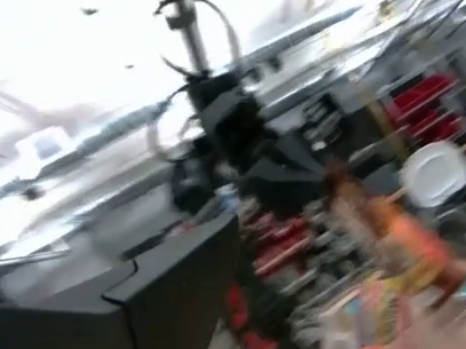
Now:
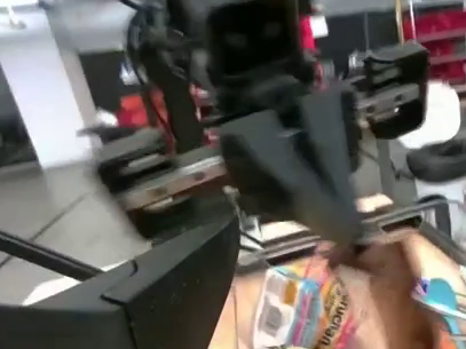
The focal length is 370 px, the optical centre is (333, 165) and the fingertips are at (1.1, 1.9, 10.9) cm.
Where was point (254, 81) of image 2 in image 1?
[250, 149]
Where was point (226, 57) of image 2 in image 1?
[233, 147]
